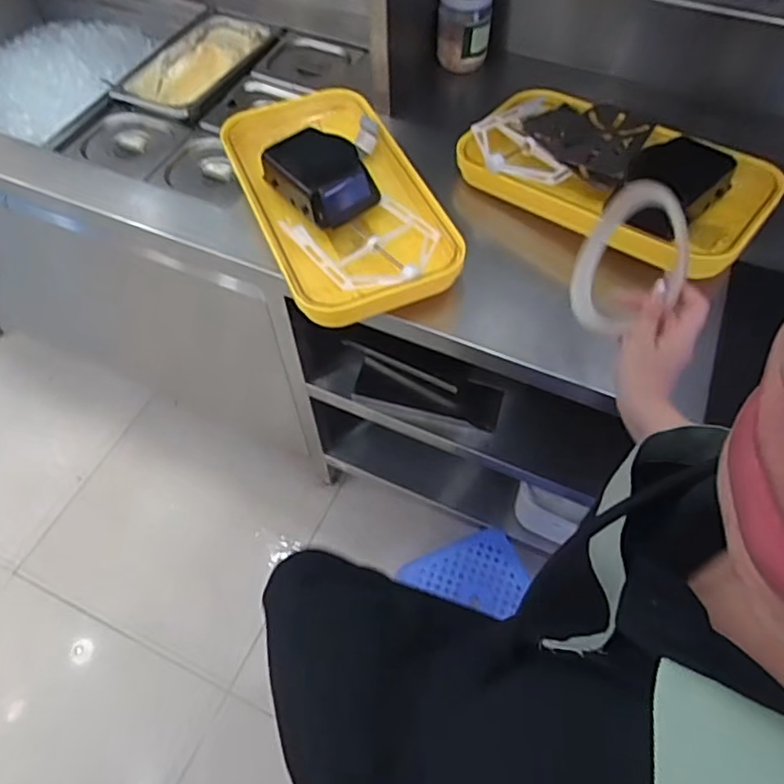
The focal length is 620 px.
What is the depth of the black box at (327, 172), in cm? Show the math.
Edges: (294, 133), (343, 225)
Actual size ≈ 15.1 cm
Size in pixels = sqrt((343 - 294)^2 + (225 - 133)^2) = 104 px
Depth = focal length * actual size / size in pixels = 620 * 15.1 / 104 = 90.0 cm
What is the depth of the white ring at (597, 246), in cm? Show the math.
Edges: (624, 184), (623, 333)
Actual size ≈ 15.8 cm
Size in pixels = sqrt((624 - 623)^2 + (333 - 184)^2) = 149 px
Depth = focal length * actual size / size in pixels = 620 * 15.8 / 149 = 65.7 cm
